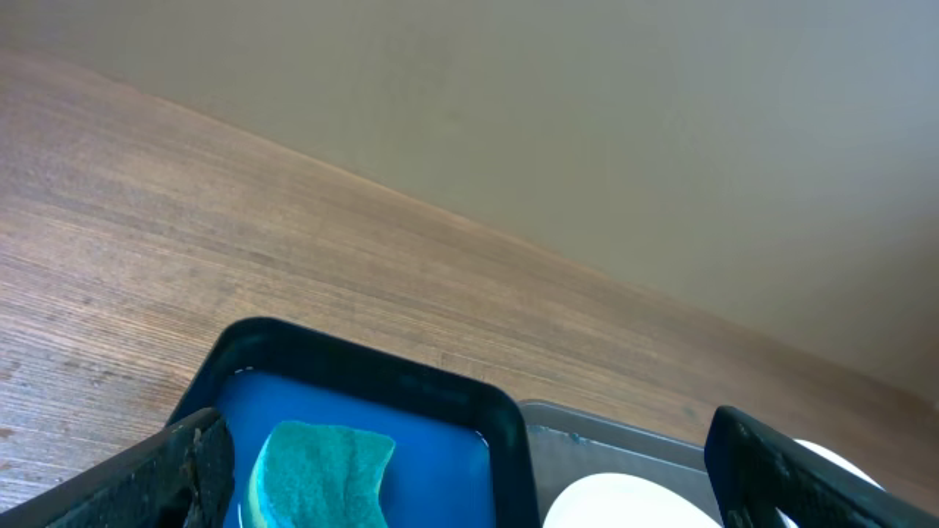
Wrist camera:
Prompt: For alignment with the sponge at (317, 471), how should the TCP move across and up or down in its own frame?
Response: left: 2.8in, then down: 4.6in

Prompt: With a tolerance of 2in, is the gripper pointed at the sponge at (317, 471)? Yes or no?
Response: no

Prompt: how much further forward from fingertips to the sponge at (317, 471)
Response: about 3.5in

